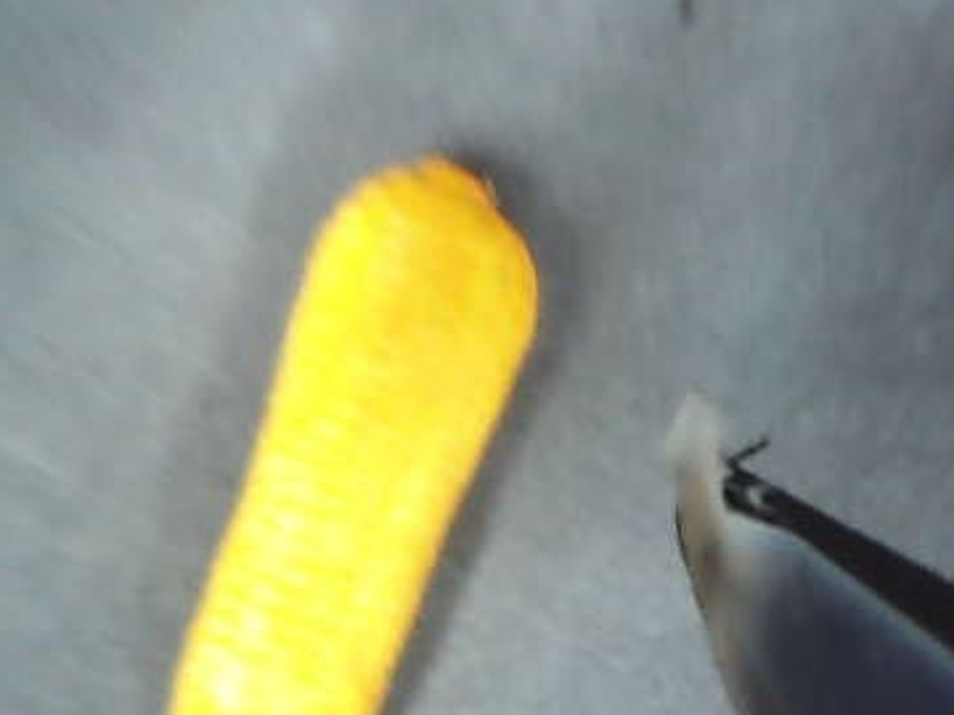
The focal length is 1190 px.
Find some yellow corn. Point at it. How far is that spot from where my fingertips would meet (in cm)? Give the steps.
Where the fingertips would meet: at (303, 475), depth ≈ 13.4 cm
Yellow corn: at (417, 303), depth ≈ 21.9 cm
Ahead = object depth - fingertip depth = 21.9 - 13.4 = 8.5 cm
Right of the fingertips ≈ 2.1 cm
Down from the fingertips ≈ -1.5 cm
Distance = √(ahead² + right² + down²) = √(8.5² + 2.1² + (-1.5)²) = 8.9 cm
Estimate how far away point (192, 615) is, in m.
0.242
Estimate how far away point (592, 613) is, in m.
0.230
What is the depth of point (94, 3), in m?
0.260
